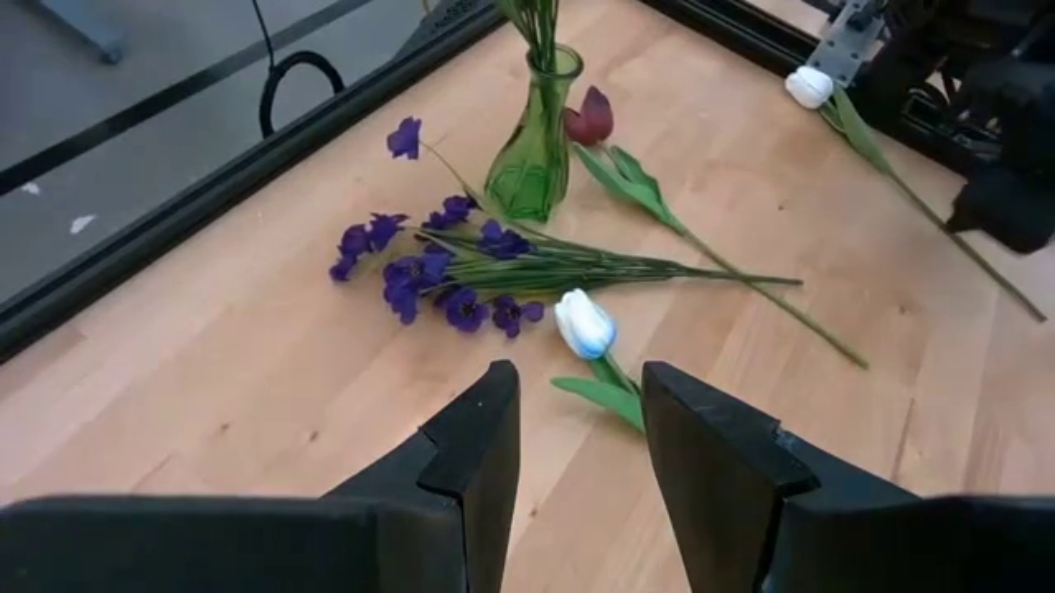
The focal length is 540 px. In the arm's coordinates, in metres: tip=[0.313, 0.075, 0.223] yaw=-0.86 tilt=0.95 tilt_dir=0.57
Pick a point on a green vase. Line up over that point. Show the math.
Green vase: pixel (525, 186)
Spot straight below the gripper: (472, 561)
Gap right in the image ≈ 0.022 m
Gap up in the image ≈ 0.260 m
Image right, in the arm's axes = (cos(yaw), sin(yaw)) = (cos(-0.86), sin(-0.86)) = (0.652, -0.758)
Image up, in the arm's axes = (-sin(yaw), cos(yaw)) = (0.758, 0.652)
Move = gap right × image right + gap up × image up = 0.022 × (0.652, -0.758) + 0.260 × (0.758, 0.652) = (0.211, 0.153) m
Goal = tip + move = (0.313, 0.075) + (0.211, 0.153) = (0.524, 0.228) m
Distance to move = √(0.211² + 0.153²) = 0.261 m
Lined up before moving (within 0.02 m)? 0.261 ≥ 0.02, so no
